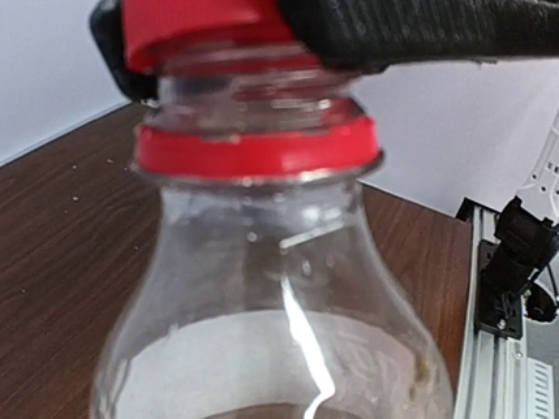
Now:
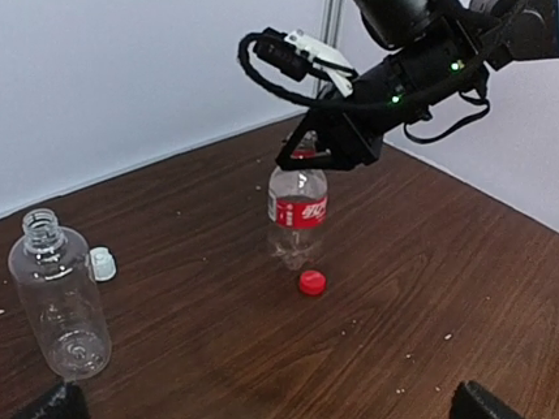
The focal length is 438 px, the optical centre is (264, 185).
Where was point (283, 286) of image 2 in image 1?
[111, 310]
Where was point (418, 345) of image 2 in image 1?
hidden
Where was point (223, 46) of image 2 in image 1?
[26, 46]
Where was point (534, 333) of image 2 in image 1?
hidden
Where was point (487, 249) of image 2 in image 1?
hidden
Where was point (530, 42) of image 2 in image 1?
moved
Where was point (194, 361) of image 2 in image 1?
[29, 412]
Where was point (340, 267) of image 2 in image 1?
hidden
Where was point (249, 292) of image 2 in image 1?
[75, 321]
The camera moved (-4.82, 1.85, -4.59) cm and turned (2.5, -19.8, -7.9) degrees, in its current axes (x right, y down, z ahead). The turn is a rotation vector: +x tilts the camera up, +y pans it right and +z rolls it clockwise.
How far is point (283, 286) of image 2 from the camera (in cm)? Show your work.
Match in image 1: (111, 310)
Lens distortion: too large to triangulate
Depth ≈ 50.2 cm
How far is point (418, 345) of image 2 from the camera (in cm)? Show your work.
Match in image 1: hidden, so can't triangulate
Depth ≈ 43.6 cm
